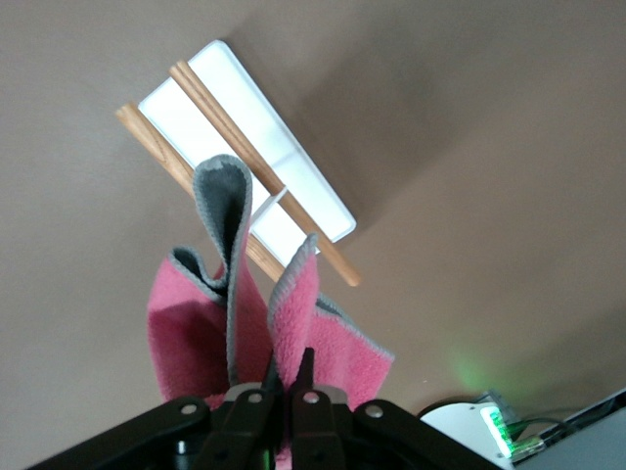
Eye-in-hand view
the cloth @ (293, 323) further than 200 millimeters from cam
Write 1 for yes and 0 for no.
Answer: 0
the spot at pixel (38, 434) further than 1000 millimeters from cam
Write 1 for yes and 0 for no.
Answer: 0
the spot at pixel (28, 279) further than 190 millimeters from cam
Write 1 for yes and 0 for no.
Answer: 1
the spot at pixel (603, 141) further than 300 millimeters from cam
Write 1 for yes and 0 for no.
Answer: 1
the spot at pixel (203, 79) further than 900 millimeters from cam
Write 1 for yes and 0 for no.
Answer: 0
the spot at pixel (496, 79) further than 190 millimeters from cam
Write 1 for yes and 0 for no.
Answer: 1
